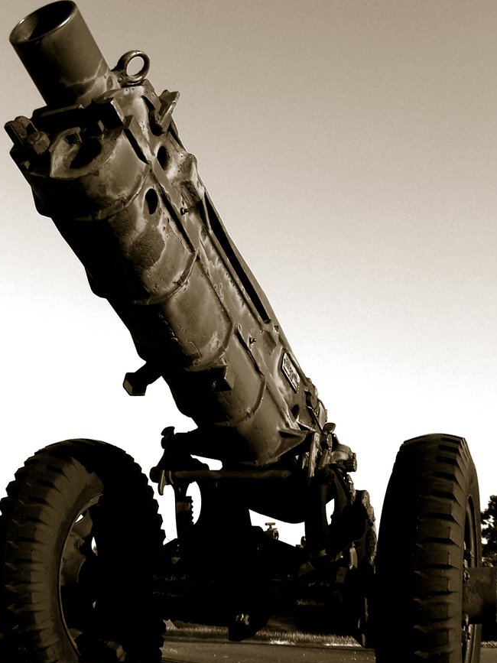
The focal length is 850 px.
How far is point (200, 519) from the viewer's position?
281 inches

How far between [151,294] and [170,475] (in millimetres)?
2157

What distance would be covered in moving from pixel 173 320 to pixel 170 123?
124 cm

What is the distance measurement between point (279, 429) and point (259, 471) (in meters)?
0.38

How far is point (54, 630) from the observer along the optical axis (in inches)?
240

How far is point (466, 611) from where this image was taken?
5691 millimetres

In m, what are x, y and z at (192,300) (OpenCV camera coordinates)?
(-0.36, -0.20, 5.52)

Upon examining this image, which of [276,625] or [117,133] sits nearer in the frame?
[117,133]

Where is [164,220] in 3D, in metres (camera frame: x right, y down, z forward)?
(-0.51, -0.68, 5.20)

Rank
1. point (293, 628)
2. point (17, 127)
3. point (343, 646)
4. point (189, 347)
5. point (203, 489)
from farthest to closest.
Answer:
point (293, 628) > point (343, 646) > point (203, 489) > point (189, 347) > point (17, 127)

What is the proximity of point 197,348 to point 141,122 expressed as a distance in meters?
1.53

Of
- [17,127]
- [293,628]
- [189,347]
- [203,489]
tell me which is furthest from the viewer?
[293,628]

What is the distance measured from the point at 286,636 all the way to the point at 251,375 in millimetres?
6972

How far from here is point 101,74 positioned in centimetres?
480

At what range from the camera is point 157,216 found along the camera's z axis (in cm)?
512

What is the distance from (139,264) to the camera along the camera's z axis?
5.13 metres

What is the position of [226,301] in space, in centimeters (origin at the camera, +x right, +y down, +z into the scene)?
(-15, -21, 592)

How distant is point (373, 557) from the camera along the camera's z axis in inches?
268

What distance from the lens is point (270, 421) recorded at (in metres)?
6.55

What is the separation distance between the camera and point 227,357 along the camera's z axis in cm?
593

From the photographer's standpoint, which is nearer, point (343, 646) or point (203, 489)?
point (203, 489)

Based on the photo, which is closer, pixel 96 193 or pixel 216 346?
pixel 96 193

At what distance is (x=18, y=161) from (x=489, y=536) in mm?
29736
